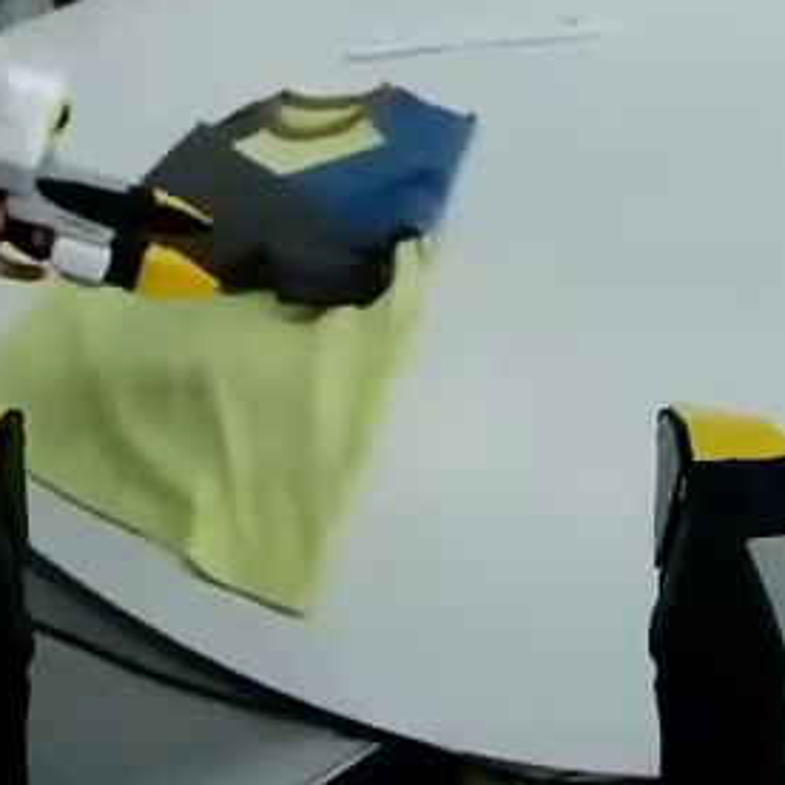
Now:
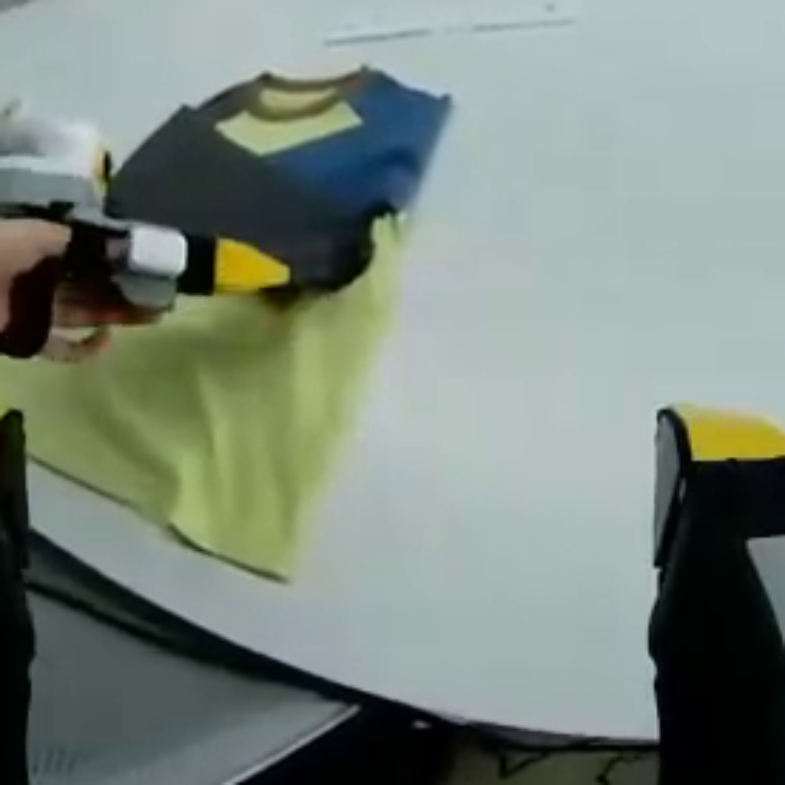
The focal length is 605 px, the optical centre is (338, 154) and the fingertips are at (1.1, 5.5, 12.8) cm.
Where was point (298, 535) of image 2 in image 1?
[317, 568]
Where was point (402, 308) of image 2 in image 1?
[424, 331]
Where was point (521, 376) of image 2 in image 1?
[546, 402]
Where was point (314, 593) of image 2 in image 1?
[331, 624]
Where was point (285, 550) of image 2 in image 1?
[304, 585]
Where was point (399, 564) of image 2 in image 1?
[420, 597]
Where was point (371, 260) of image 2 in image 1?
[392, 281]
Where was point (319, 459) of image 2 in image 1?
[339, 488]
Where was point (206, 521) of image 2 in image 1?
[223, 554]
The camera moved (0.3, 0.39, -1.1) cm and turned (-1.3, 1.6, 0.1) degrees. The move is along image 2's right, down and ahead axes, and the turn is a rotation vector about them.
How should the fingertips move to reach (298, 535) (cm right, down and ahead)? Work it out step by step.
Match in image 1: (317, 568)
Lens distortion: too large to triangulate
Depth by eye ≈ 25.9 cm
Right of the camera ≈ -2.0 cm
Down from the camera ≈ 19.1 cm
Offset = (right, down, depth) - fingertips = (-2.0, 19.1, 25.9) - (1.1, 5.5, 12.8) = (-3.1, 13.6, 13.1) cm
Would closing now pinch that exact spot? no
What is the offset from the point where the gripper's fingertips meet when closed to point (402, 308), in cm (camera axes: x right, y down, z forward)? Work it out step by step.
Match in image 1: (424, 331)
Lens distortion: small
Without the rotation = (424, 331) rotated by (1.3, -1.6, -0.1) degrees = (407, 315)
Disparity in y = 315 - 308 = 7 px, too small to triangulate
Depth by eye ≈ 36.1 cm
Right of the camera ≈ 3.9 cm
Down from the camera ≈ 9.5 cm
Offset = (right, down, depth) - fingertips = (3.9, 9.5, 36.1) - (1.1, 5.5, 12.8) = (2.8, 4.0, 23.3) cm
Would closing now pinch that exact spot? no
